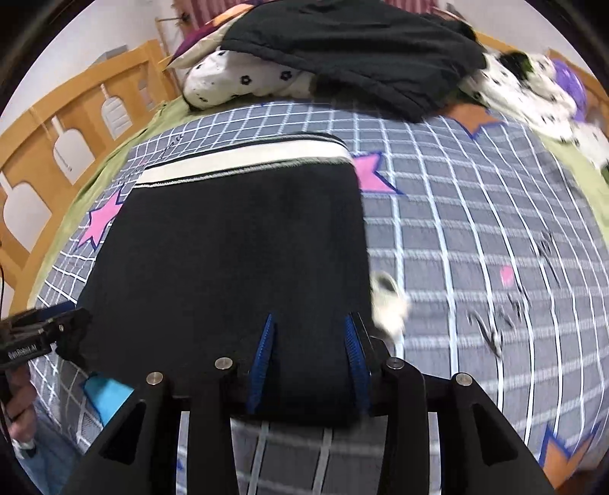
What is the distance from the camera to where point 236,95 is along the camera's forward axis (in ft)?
1.54

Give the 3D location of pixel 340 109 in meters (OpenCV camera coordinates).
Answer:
(0.059, -0.276, 0.364)

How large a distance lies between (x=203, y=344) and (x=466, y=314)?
0.19m

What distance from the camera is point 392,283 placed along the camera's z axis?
0.16m

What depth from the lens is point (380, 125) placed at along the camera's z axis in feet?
1.04

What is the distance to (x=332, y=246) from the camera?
14.8 centimetres

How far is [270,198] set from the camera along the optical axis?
0.583 ft

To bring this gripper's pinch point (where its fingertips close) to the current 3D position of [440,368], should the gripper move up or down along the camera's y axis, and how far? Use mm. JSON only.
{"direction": "down", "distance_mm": 39}

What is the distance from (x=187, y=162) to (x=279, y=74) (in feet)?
1.14

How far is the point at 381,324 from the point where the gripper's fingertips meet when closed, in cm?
4.4

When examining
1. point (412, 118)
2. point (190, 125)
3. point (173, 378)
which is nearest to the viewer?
point (173, 378)

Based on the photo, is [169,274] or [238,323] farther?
[169,274]

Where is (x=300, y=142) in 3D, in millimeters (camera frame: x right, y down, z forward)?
(-7, -109, 199)

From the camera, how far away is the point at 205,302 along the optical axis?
15.0cm

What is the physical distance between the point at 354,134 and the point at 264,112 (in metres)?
0.20

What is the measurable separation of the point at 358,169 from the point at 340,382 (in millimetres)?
233

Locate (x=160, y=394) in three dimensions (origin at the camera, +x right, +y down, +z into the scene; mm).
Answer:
(-48, 44, 55)

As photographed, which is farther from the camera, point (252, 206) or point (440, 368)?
point (252, 206)

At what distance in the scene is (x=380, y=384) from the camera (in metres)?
0.07

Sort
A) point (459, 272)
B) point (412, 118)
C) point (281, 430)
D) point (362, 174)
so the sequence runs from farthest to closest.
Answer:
point (412, 118), point (362, 174), point (459, 272), point (281, 430)

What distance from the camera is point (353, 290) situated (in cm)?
13.4

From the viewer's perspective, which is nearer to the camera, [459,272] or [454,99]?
[459,272]

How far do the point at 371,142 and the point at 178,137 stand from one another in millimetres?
428

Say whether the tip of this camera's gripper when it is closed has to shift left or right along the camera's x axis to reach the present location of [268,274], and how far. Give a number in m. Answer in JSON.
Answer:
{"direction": "left", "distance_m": 0.027}

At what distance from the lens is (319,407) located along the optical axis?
10.2 cm

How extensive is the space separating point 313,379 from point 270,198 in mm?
133

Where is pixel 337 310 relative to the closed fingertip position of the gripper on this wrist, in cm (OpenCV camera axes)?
(1.5, -0.8, 0.1)
